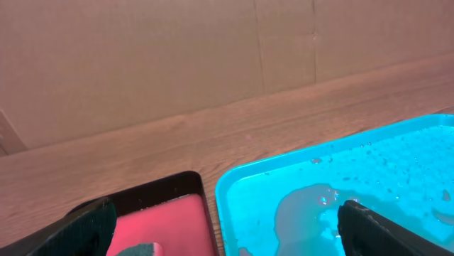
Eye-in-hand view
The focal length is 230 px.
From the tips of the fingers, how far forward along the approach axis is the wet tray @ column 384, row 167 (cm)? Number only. 19.4
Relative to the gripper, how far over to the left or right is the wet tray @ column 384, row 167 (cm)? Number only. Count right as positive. +21.9
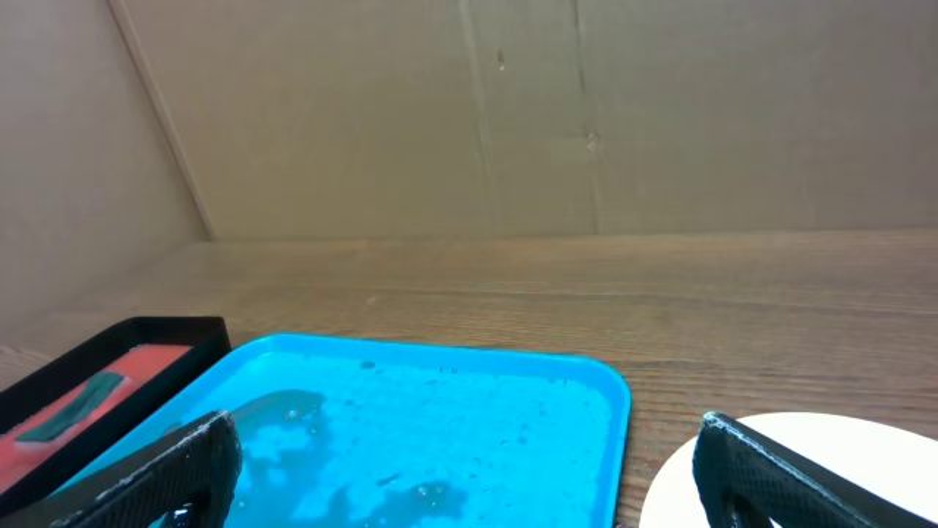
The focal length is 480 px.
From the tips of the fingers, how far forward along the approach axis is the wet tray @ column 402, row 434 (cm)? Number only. 20.2
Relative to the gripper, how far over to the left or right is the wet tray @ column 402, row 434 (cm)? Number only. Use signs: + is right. -4.9
